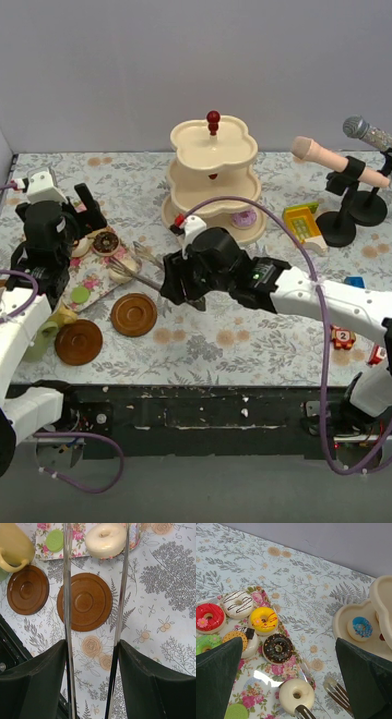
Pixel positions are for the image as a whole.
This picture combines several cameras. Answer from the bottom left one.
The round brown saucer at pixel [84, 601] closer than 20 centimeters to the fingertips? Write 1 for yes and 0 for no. 1
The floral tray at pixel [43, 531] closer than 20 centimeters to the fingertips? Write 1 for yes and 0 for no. 0
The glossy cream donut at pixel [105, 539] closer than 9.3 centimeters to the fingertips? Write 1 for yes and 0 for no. 0
